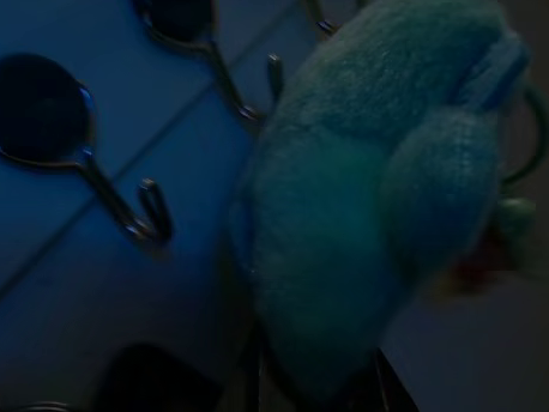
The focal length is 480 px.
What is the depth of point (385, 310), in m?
0.07
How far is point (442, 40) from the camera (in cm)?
7.6
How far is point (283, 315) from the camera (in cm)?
7.3
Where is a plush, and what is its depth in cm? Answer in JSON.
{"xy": [375, 193], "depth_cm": 7.0}
